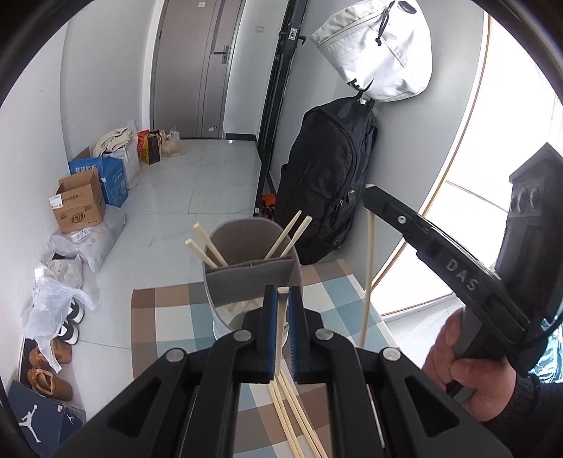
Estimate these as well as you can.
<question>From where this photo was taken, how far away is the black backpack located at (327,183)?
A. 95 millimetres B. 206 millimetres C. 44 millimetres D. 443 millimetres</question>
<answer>D</answer>
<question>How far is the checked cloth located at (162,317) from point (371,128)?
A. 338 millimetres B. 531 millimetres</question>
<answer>B</answer>
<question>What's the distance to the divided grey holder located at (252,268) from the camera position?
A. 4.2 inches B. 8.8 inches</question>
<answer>B</answer>
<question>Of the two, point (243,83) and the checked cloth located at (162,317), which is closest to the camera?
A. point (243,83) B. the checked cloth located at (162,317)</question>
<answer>B</answer>
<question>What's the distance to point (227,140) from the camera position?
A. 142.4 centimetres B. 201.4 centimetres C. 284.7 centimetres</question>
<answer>B</answer>
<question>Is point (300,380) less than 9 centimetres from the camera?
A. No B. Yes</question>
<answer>B</answer>
